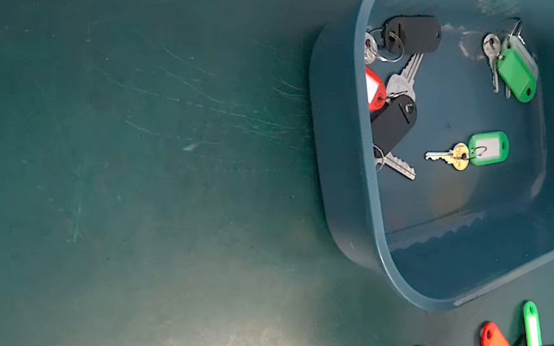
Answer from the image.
From this vantage point, how far off is pixel (244, 201) in meters?
0.234 m
From this vantage point, how far off is pixel (112, 215) in meters?
0.210 m
From this vantage point, how far off is pixel (270, 274) in meters?
0.242 m
From this vantage point, how far off is pixel (17, 185) in meters?
0.195 m
From this vantage point, how far off is pixel (148, 165) in meters?
0.214 m
